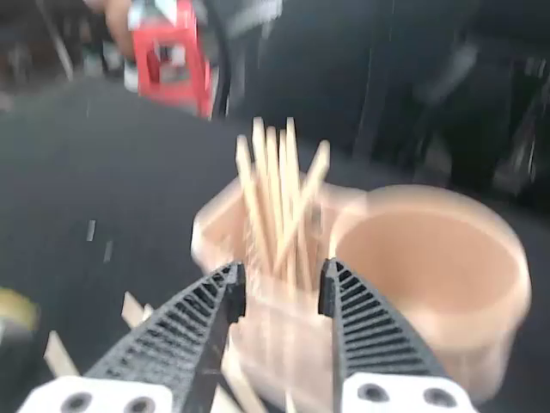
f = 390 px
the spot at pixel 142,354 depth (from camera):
85 millimeters
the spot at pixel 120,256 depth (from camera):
372 millimeters
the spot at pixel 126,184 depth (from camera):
439 millimeters
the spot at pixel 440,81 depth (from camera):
770 millimeters
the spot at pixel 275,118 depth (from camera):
798 millimeters
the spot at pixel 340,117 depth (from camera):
731 millimeters
